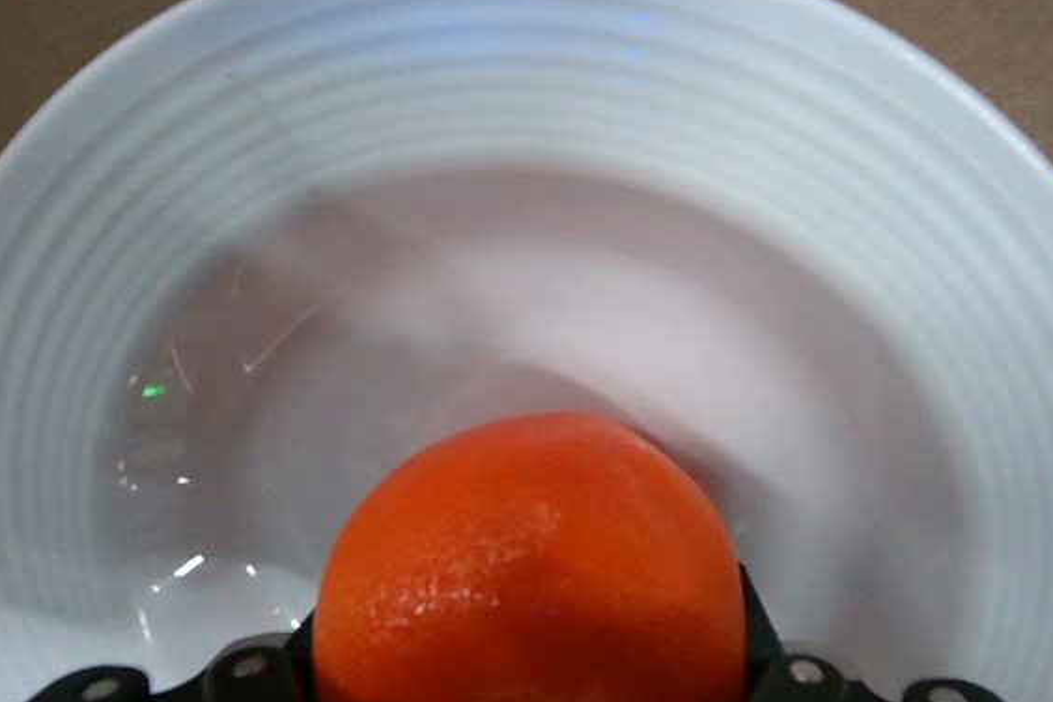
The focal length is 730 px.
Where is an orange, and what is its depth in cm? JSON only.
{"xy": [533, 600], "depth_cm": 10.2}
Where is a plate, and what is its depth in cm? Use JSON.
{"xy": [891, 241], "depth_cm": 11.4}
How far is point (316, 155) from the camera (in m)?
0.12
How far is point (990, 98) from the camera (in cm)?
12.2
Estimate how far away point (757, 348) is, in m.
0.13
